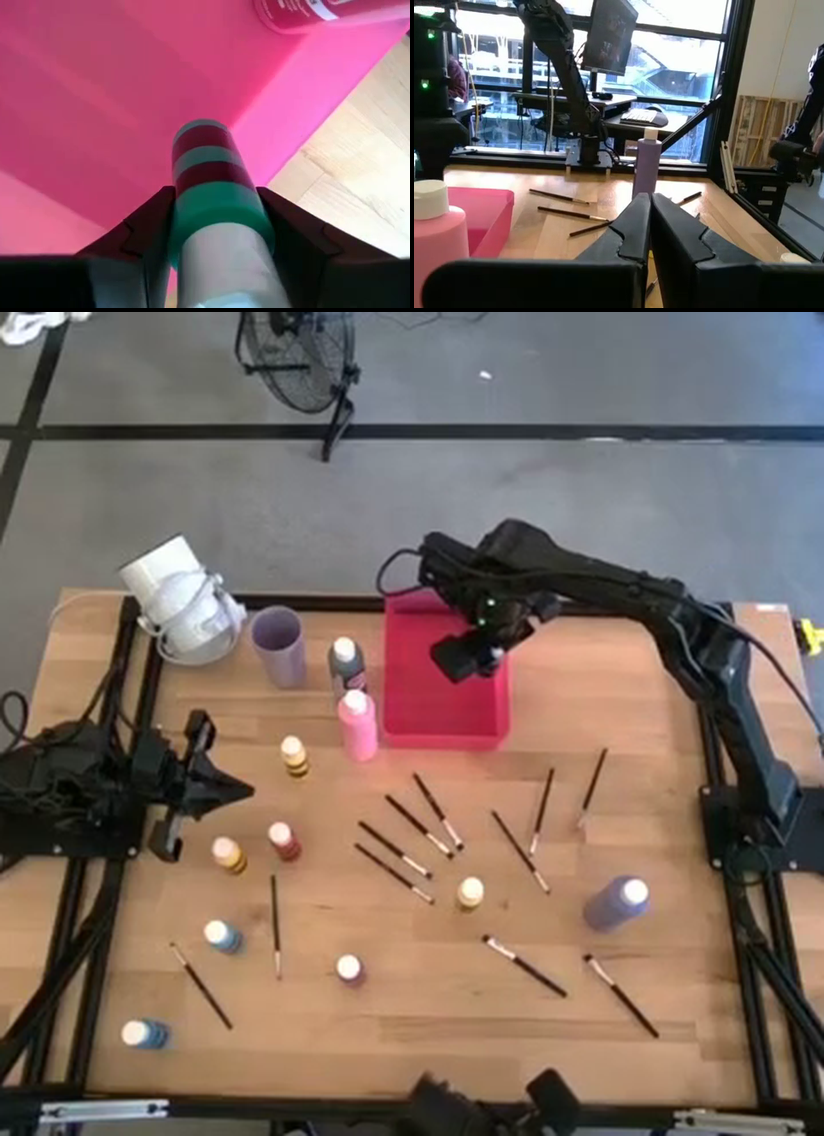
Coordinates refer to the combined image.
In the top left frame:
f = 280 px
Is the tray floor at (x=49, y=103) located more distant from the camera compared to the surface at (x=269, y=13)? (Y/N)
Y
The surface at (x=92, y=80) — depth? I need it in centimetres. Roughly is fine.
18
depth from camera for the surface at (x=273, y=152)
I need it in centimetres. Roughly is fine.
14
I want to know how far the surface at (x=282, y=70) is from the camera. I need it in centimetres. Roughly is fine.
18
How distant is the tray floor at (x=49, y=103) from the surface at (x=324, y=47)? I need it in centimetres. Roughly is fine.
18
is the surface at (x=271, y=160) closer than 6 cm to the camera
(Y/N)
N
